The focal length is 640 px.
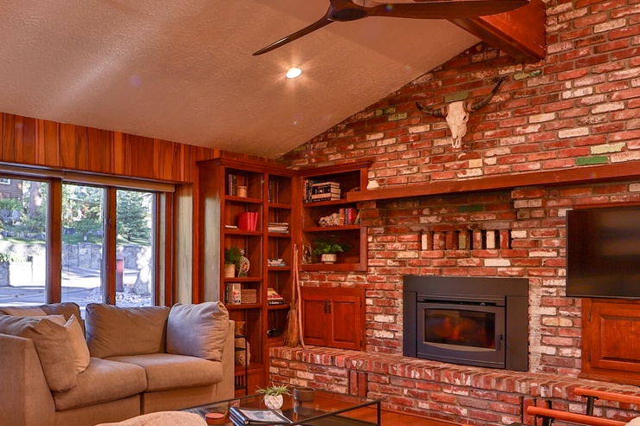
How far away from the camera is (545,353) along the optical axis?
5348 mm

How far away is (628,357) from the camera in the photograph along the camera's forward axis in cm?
500

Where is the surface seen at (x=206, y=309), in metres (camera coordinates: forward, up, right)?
(4.94, -0.77, -0.91)

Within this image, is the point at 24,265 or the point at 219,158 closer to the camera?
the point at 24,265

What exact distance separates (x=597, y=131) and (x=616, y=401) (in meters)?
2.06

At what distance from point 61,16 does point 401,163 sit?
11.3 ft

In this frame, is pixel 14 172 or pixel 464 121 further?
pixel 464 121

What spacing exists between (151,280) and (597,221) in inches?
148

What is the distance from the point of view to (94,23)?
13.3ft

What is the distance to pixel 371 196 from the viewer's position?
6069mm

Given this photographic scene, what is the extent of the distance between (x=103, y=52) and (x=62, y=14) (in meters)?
0.53

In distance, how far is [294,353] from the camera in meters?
6.19

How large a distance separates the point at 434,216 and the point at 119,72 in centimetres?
302

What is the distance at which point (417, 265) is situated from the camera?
601 cm

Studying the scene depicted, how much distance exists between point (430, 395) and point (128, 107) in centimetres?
345

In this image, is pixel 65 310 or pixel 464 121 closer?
pixel 65 310

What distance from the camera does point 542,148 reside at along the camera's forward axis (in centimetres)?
557

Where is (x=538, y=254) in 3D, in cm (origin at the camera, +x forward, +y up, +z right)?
(547, -36, 162)

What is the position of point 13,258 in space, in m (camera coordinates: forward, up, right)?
(4.87, -0.37, -2.54)

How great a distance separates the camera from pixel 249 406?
350cm

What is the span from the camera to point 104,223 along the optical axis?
564 centimetres
